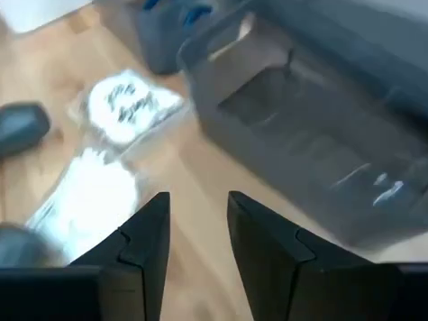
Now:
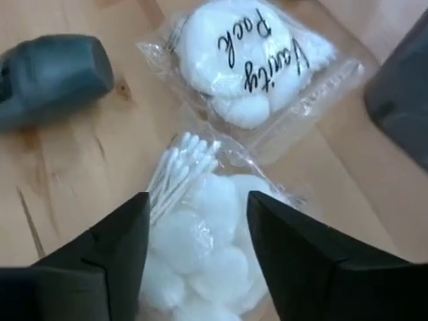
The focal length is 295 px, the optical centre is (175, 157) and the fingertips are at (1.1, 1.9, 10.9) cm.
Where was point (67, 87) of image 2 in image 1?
[17, 130]
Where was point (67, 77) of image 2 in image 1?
[18, 126]
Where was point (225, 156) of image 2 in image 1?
[107, 158]
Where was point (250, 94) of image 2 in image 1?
[122, 123]
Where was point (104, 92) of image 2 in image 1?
[42, 134]
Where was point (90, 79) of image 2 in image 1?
[31, 125]
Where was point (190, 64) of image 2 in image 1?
[90, 111]
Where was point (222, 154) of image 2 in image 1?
[105, 157]
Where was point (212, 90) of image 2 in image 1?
[101, 124]
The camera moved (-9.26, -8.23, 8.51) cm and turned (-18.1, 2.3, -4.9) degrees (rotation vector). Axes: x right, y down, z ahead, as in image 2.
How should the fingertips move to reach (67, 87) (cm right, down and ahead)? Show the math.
Same point in image 1: (17, 130)
Lens distortion: small
Without the rotation = (17, 130) rotated by (18.1, -2.3, 4.9) degrees = (-7, 12)
Parallax in y = 12 - 87 = -75 px
Pixels from centre = 12 - 157 = -145 px
Depth = (focal length * move down - pixels from centre * move ahead) / parallax = (295 * (-8.23) - (-145) * 8.51) / (-75) = (-2427.85 - (-1233.95)) / (-75) = -1193.9 / (-75) = 15.9 cm
Right of the camera = (x - centre x) * depth / focal length = (67 - 175) * 15.9 / 295 = -5.8 cm
Down from the camera = (y - centre y) * depth / focal length = (87 - 157) * 15.9 / 295 = -3.8 cm
Offset = (right, down, depth) - fingertips = (-5.8, -3.8, 15.9) - (1.1, 1.9, 10.9) = (-6.9, -5.7, 5.0) cm
Would closing now pinch that exact spot? no
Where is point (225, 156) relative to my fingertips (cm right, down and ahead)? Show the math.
Same point in image 1: (107, 158)
Lens distortion: small
Without the rotation = (107, 158) rotated by (18.1, -2.3, 4.9) degrees = (95, 54)
Parallax in x = 95 - 225 = -130 px
Pixels from centre = 95 - 175 = -80 px
Depth = (focal length * move right - pixels from centre * move ahead) / parallax = (295 * (-9.26) - (-80) * 8.51) / (-130) = (-2731.7 - (-680.8)) / (-130) = -2050.9 / (-130) = 15.8 cm
Right of the camera = (x - centre x) * depth / focal length = (225 - 175) * 15.8 / 295 = 2.7 cm
Down from the camera = (y - centre y) * depth / focal length = (156 - 157) * 15.8 / 295 = -0.1 cm
Offset = (right, down, depth) - fingertips = (2.7, -0.1, 15.8) - (1.1, 1.9, 10.9) = (1.6, -2.0, 4.9) cm
Would closing now pinch that exact spot? no
